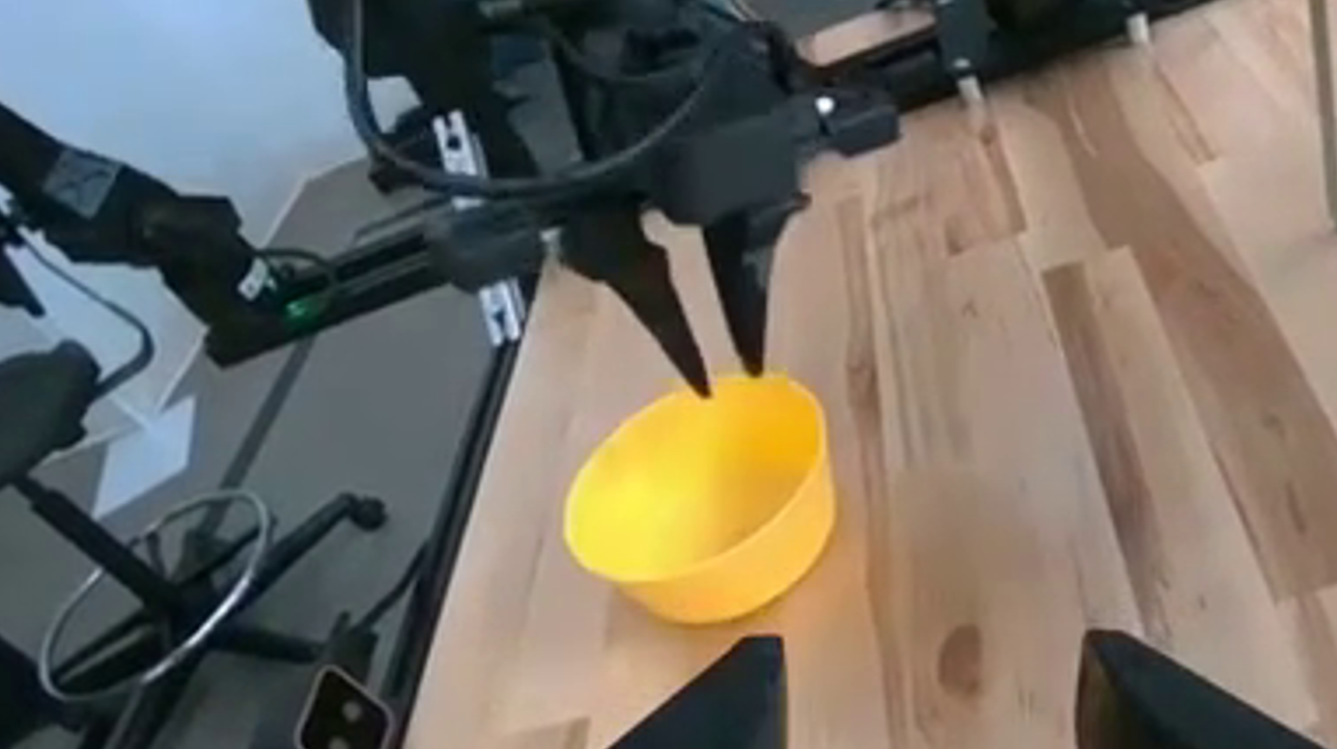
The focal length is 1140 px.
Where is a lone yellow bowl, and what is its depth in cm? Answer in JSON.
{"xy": [705, 502], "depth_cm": 51.8}
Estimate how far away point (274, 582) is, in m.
2.04
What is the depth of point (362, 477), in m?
2.22
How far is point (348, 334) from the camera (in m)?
2.72
